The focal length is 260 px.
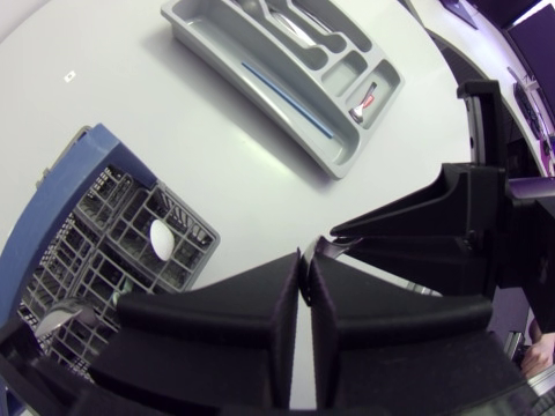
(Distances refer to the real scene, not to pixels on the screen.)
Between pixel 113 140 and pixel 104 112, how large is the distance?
0.851 feet

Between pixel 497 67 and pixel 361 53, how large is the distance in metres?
1.122

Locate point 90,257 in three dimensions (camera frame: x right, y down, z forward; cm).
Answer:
(-13.6, 3.8, 15.2)

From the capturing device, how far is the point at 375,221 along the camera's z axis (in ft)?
0.415

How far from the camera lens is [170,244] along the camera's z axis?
0.522 ft

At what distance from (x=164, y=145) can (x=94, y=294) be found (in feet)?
0.672

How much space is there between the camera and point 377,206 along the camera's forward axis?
0.387 meters

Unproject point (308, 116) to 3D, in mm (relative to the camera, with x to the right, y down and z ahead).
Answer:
(44, -134, 365)

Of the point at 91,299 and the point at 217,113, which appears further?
the point at 217,113

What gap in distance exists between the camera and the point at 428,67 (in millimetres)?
522

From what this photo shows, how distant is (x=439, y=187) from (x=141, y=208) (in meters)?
0.193

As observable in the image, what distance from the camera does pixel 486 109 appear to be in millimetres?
93

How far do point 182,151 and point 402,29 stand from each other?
2.115 ft

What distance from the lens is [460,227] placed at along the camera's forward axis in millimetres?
100

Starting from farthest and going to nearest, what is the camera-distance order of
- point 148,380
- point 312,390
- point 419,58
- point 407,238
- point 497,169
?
point 419,58 > point 312,390 > point 407,238 > point 497,169 > point 148,380

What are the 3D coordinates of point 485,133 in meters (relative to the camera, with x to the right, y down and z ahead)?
(0.103, -0.036, 0.096)

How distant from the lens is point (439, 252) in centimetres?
11.9

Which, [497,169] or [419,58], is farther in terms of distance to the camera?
[419,58]

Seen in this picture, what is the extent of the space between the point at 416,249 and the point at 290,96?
0.307m

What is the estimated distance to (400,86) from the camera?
41.3 centimetres

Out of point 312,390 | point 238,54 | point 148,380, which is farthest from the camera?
point 238,54

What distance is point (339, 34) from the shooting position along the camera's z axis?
365 mm

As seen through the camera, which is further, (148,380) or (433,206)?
(433,206)
